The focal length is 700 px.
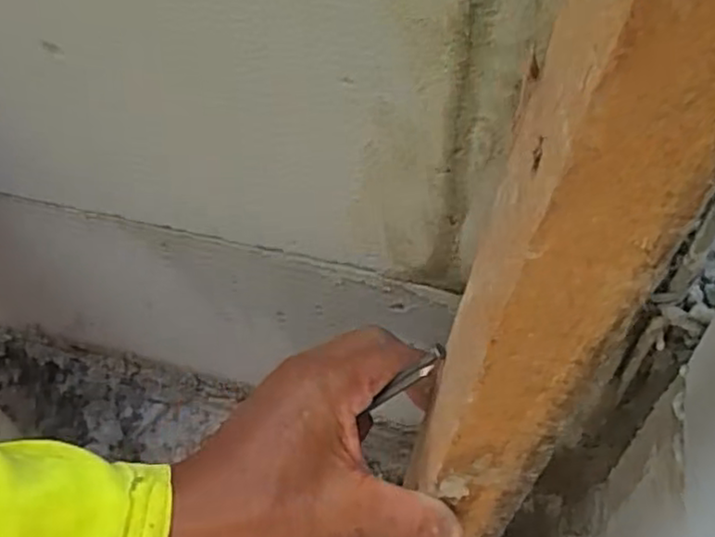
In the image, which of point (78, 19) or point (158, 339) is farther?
point (158, 339)

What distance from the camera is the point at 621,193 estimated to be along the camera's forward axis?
0.166m

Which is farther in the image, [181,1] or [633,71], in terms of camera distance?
[181,1]

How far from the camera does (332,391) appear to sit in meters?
0.297

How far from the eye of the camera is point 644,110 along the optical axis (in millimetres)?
148

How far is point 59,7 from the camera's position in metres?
0.306

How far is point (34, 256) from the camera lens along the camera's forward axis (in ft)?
1.633

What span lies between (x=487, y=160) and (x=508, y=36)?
0.061 metres

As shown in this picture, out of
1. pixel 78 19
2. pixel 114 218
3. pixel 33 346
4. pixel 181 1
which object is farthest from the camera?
pixel 33 346

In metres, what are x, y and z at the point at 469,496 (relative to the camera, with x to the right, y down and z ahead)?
(0.047, 0.096, 0.295)

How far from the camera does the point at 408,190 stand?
0.322 m

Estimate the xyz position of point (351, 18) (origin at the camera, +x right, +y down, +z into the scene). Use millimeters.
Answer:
(-2, -94, 262)

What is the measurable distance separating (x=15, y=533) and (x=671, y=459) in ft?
0.918

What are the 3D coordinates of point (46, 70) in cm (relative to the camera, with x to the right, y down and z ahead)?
(-14.8, -9.4, 33.5)

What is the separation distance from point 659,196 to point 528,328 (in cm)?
5.8

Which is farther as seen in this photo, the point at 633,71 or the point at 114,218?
the point at 114,218

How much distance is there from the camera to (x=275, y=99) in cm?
30.4

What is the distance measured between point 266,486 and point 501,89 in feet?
0.596

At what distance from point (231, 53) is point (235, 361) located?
0.900 ft

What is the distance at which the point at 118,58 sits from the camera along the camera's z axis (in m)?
0.315

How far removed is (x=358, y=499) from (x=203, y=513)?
6.3 centimetres

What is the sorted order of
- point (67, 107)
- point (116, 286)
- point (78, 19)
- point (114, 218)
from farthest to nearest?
point (116, 286), point (114, 218), point (67, 107), point (78, 19)

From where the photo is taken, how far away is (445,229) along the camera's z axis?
13.16 inches
